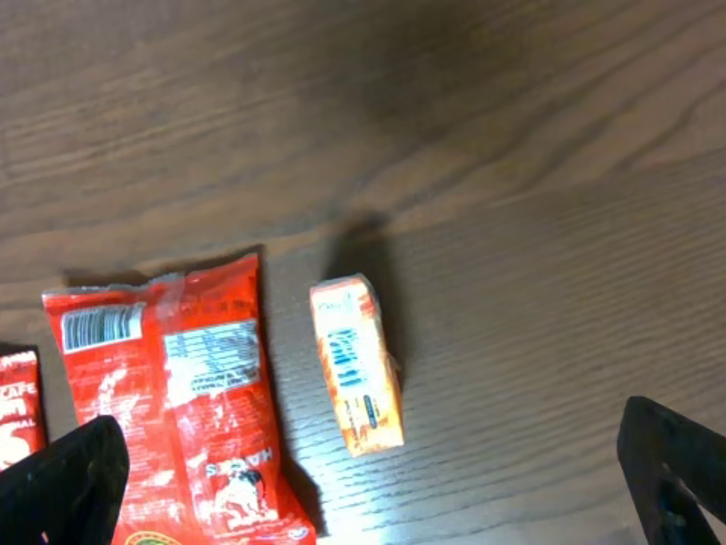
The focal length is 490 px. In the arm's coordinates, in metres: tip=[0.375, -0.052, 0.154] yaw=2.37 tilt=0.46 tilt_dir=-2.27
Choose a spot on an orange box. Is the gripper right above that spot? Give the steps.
Orange box: pixel (359, 385)
Spot straight below the gripper: (370, 361)
Error right in the image ≈ -0.005 m
Error up in the image ≈ -0.011 m
Image right, in the arm's axes = (cos(yaw), sin(yaw)) = (cos(2.37), sin(2.37)) = (-0.717, 0.697)
Image up, in the arm's axes = (-sin(yaw), cos(yaw)) = (-0.697, -0.717)
Move = error right × image right + error up × image up = -0.005 × (-0.717, 0.697) + (-0.011) × (-0.697, -0.717) = (0.011, 0.004) m
New position = tip + move = (0.375, -0.052) + (0.011, 0.004) = (0.386, -0.048) m
Distance to move = √(0.011² + 0.004²) = 0.012 m
Lined up (within 0.02 m)? 0.012 < 0.02, so yes
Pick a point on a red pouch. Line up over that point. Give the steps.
Red pouch: pixel (177, 401)
Spot straight below the gripper: (370, 361)
Error right in the image ≈ -0.092 m
Error up in the image ≈ -0.024 m
Image right, in the arm's axes = (cos(yaw), sin(yaw)) = (cos(2.37), sin(2.37)) = (-0.717, 0.697)
Image up, in the arm's axes = (-sin(yaw), cos(yaw)) = (-0.697, -0.717)
Move = error right × image right + error up × image up = -0.092 × (-0.717, 0.697) + (-0.024) × (-0.697, -0.717) = (0.083, -0.047) m
New position = tip + move = (0.375, -0.052) + (0.083, -0.047) = (0.458, -0.099) m
Distance to move = √(0.083² + (-0.047)²) = 0.095 m
Lined up to begin with (within 0.02 m)? 0.095 ≥ 0.02, so no
